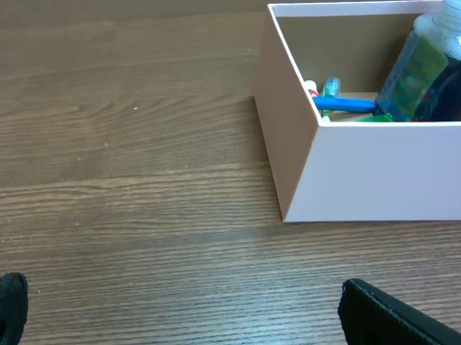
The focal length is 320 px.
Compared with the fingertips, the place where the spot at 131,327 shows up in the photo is lower.
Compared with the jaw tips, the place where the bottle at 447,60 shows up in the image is higher.
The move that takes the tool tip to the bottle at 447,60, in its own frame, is 21.1 cm right, 4.5 cm up and 20.0 cm forward.
